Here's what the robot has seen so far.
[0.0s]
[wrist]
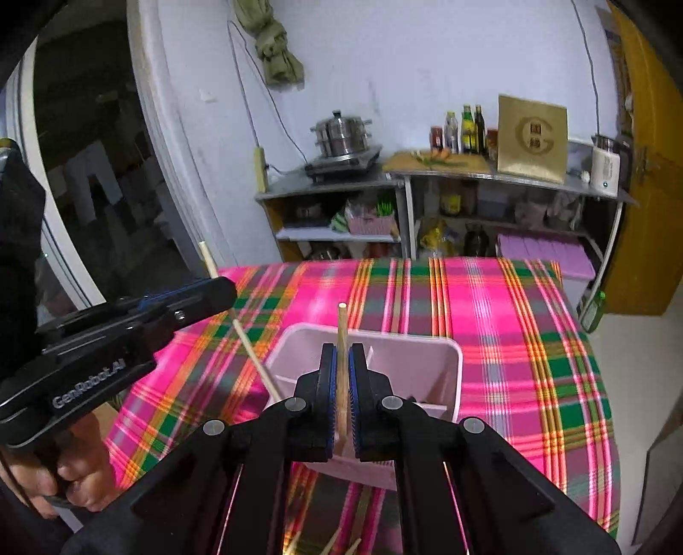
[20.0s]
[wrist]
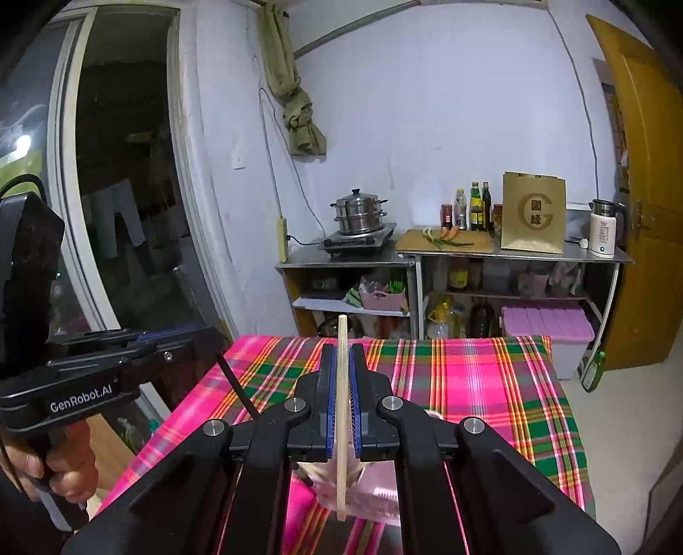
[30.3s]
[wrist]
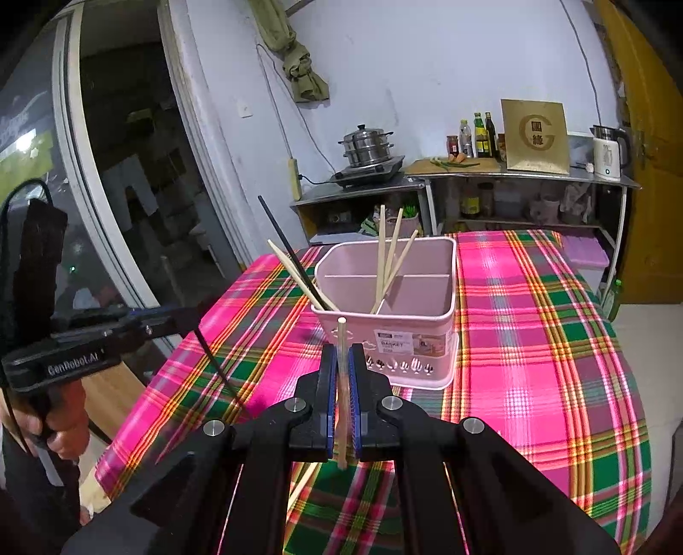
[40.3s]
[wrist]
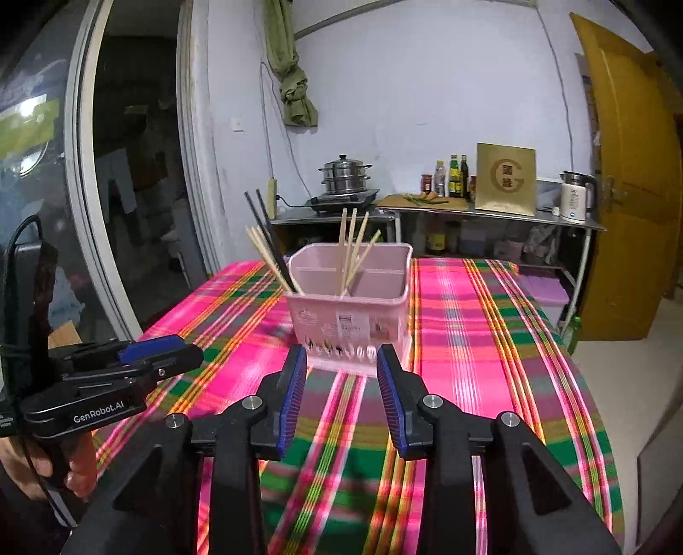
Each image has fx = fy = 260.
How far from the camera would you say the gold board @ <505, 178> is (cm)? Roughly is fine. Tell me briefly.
About 91 centimeters.
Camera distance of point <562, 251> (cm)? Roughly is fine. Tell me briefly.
Around 115 centimeters.
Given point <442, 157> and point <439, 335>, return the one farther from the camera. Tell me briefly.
Point <442, 157> is deeper.
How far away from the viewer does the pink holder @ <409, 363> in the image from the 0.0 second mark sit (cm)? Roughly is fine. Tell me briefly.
Maybe 21 centimeters.
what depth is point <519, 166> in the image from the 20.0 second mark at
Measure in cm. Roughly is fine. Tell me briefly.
Somewhere near 106 centimeters.
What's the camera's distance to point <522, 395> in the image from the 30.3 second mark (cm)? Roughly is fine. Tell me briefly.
It's 22 centimeters away.
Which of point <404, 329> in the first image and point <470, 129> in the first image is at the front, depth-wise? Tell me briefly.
Going with point <404, 329> in the first image.
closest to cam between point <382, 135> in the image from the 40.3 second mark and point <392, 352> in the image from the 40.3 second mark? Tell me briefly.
Closer: point <392, 352> in the image from the 40.3 second mark
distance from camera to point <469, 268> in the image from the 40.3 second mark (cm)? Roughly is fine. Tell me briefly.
I'd estimate 56 centimeters.
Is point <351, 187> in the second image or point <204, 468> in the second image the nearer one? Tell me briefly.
The closer one is point <204, 468> in the second image.
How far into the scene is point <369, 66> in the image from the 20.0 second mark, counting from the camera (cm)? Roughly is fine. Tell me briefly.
Roughly 113 centimeters.
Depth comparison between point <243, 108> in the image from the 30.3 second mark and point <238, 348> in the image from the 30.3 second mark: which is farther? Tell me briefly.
Point <243, 108> in the image from the 30.3 second mark sits farther back.
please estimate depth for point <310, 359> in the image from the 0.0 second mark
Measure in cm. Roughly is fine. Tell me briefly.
Its depth is about 25 centimeters.
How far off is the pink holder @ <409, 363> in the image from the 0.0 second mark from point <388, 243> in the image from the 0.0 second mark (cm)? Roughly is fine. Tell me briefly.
Close to 122 centimeters.
